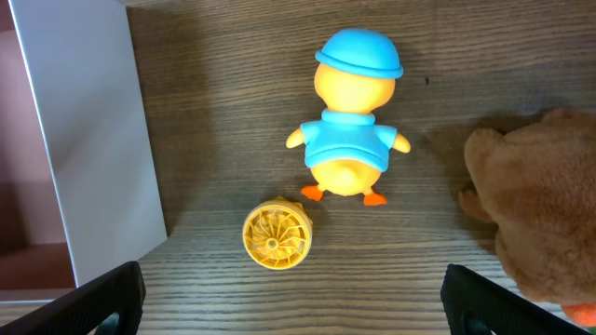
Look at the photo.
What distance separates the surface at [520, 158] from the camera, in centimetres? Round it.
16 cm
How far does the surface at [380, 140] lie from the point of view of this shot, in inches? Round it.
7 in
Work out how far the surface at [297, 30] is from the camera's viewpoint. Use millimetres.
218 mm
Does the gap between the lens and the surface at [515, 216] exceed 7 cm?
yes
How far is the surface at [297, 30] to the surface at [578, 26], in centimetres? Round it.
18 cm
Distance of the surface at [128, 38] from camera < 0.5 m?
yes
